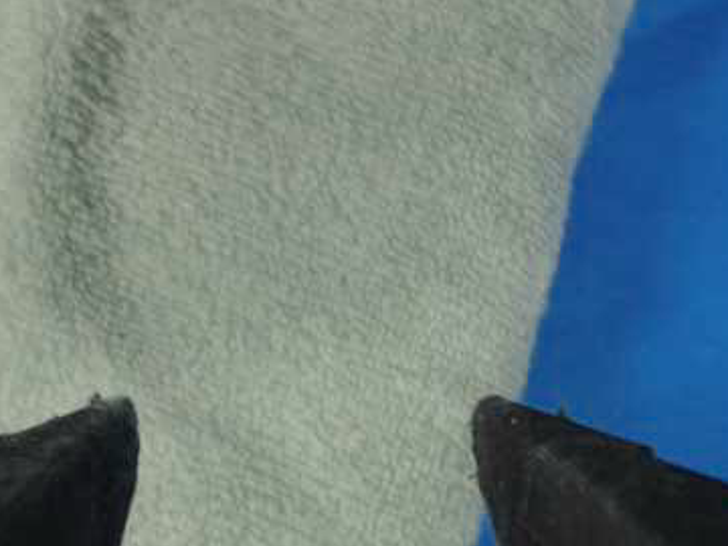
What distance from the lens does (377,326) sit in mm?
274

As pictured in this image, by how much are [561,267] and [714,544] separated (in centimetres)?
22.0

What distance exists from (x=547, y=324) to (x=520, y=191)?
0.049 m

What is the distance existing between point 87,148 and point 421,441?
9.4 cm

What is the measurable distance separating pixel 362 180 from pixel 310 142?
0.014m

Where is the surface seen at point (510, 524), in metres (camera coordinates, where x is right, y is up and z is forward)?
(0.016, -0.027, 0.141)

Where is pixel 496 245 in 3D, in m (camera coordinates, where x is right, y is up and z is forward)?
(0.028, 0.006, 0.278)

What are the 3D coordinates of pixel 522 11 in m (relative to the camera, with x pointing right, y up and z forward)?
(0.033, 0.055, 0.282)

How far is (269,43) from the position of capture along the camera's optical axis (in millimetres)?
280

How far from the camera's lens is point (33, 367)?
0.275 metres

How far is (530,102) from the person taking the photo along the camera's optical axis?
0.281 m

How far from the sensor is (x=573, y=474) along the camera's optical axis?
0.121m

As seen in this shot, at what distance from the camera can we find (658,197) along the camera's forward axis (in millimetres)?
322

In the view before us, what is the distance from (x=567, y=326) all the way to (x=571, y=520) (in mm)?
197

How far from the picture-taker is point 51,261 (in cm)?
27.6

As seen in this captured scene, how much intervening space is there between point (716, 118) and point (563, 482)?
0.219m

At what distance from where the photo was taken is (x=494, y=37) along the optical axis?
0.280 metres

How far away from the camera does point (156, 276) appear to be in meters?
0.277
